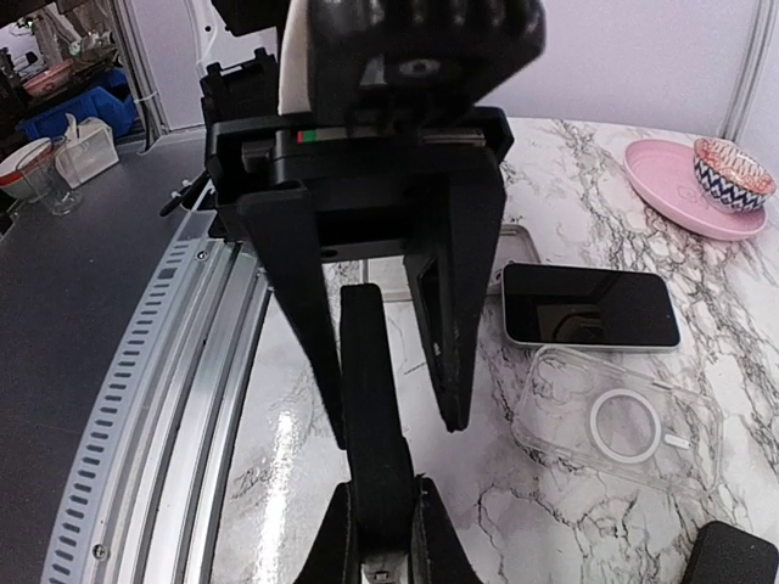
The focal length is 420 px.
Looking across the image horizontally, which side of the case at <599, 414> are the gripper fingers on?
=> Left.
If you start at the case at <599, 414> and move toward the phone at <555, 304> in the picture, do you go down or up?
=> Up.
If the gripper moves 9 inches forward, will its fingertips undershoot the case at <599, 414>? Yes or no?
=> No.
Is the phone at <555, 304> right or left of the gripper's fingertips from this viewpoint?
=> Right.
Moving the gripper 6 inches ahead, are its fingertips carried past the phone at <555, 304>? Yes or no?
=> No.
